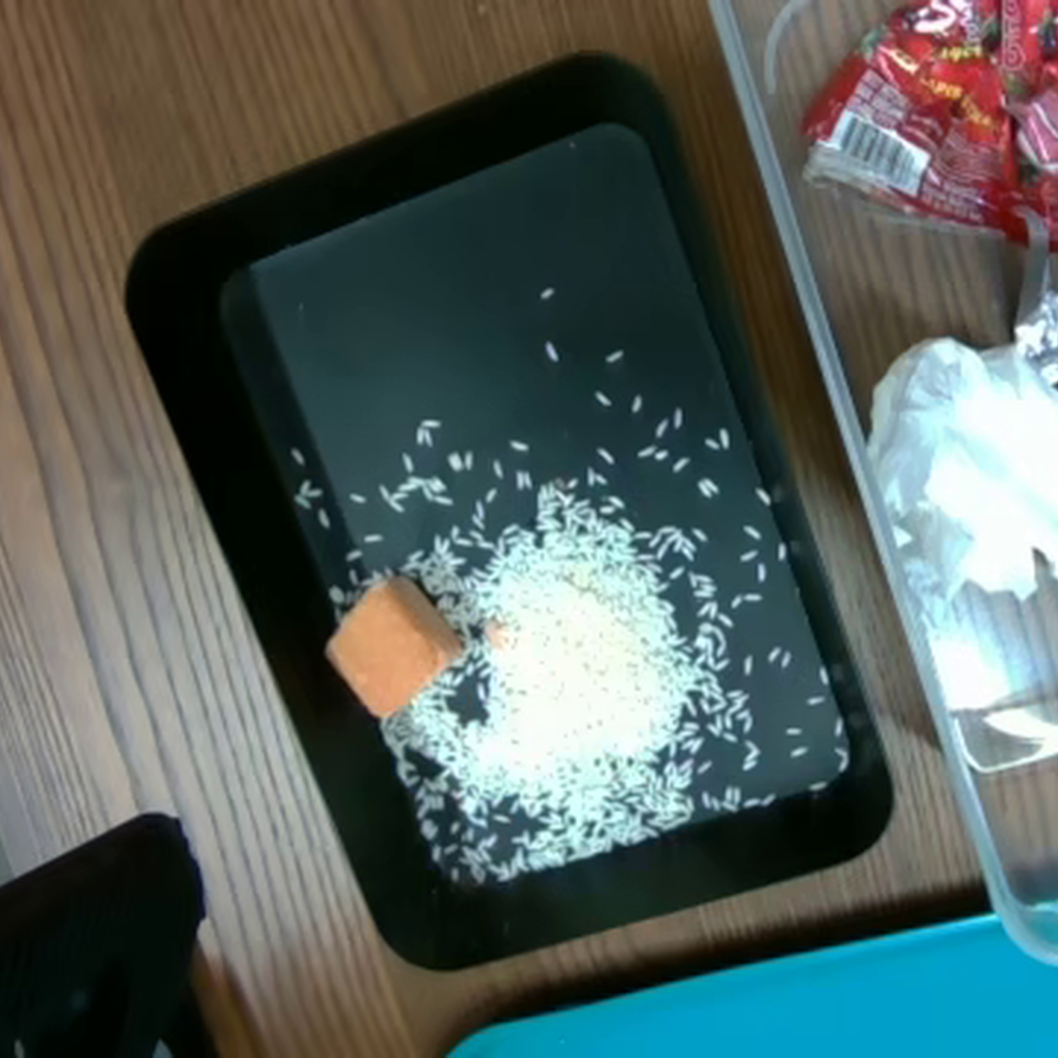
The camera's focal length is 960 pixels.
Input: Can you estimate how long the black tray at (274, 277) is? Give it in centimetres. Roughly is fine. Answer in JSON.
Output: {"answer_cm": 28}
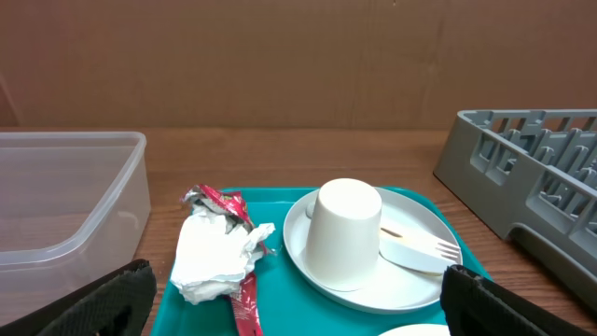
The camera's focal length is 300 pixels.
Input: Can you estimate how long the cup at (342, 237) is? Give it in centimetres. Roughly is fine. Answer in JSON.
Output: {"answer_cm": 10}
